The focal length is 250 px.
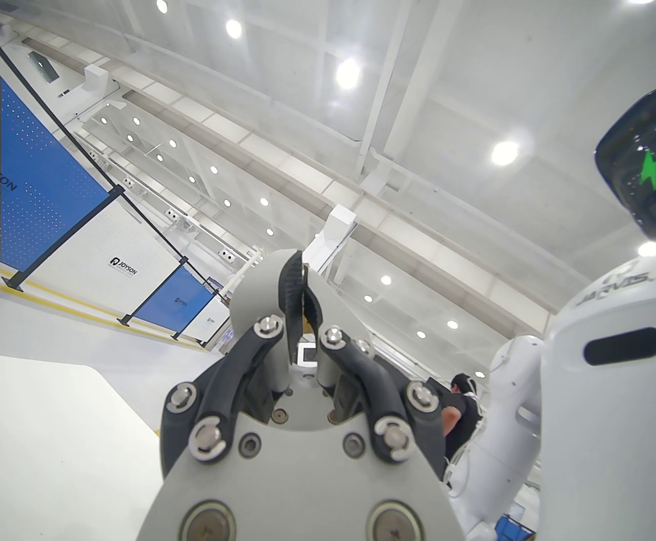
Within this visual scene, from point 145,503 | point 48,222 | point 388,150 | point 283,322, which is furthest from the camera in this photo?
point 388,150

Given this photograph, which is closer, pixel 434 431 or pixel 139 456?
pixel 434 431

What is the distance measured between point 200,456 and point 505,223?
202.63 inches

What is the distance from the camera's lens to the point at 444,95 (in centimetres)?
314.9

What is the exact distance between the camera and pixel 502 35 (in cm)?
235.3

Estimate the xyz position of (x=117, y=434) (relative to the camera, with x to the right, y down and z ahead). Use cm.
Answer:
(-35.5, 29.7, 42.2)

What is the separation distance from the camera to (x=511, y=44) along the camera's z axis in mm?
2363

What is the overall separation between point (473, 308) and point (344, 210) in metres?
3.263

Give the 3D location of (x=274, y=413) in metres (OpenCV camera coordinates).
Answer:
(-0.016, 0.061, 0.105)

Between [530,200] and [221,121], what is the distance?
627.0cm

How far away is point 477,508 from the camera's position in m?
0.396

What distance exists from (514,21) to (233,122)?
17.297 ft

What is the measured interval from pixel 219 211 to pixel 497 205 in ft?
22.515

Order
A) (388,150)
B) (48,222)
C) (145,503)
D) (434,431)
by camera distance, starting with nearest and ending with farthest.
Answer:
(434,431)
(145,503)
(48,222)
(388,150)

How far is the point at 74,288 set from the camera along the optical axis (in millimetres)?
2070

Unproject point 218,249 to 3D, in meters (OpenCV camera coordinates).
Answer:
(-2.639, -0.690, 6.966)

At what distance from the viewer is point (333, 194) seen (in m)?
5.019

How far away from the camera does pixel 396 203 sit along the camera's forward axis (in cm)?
482.1

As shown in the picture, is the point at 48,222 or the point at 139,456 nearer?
the point at 139,456

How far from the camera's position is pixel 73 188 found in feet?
5.597

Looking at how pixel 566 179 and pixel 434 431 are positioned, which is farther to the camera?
pixel 566 179

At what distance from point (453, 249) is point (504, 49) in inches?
119.68

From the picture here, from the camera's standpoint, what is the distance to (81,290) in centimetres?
213.2
